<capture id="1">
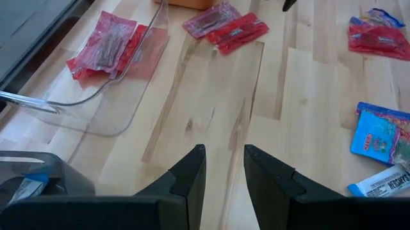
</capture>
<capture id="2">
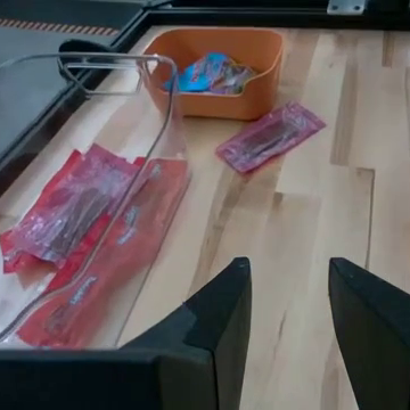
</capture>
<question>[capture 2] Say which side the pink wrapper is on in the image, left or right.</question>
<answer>Right.</answer>
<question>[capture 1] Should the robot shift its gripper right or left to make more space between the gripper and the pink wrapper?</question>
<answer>Right.</answer>
